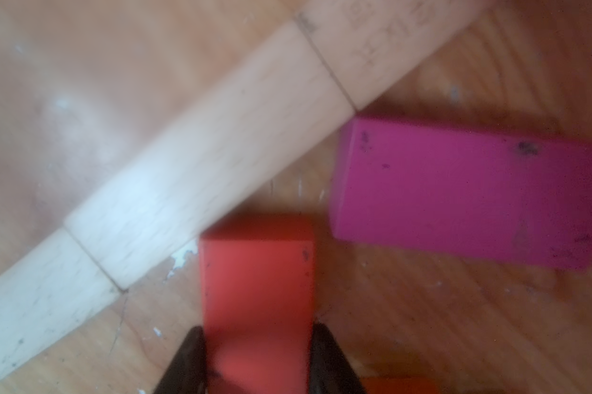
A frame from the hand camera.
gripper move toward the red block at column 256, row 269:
Left 1 mm, up 29 mm, back 1 mm.
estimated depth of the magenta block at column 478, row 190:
73 mm.
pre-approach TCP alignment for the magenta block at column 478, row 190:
Right 49 mm, up 50 mm.
